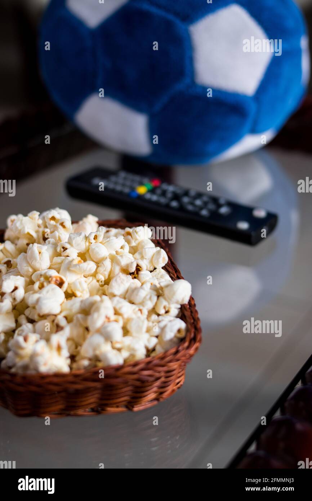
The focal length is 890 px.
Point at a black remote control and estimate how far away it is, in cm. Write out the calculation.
Location: (173, 203)
Edge pixels: (69, 179), (272, 229)
Size in the image = sqrt((272 - 69)^2 + (229 - 179)^2) = 209 px
Actual size: about 17.4 cm
Depth = focal length * actual size / size in the image = 890 * 17.4 / 209 = 74.1 cm
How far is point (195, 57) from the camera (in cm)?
71.0
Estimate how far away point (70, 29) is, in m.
0.743
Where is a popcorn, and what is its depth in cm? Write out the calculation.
Location: (50, 356)
Edge pixels: (27, 371), (67, 348)
Size in the image = sqrt((67 - 27)^2 + (371 - 348)^2) = 46 px
Actual size: about 2.6 cm
Depth = focal length * actual size / size in the image = 890 * 2.6 / 46 = 50.3 cm
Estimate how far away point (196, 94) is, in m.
0.719
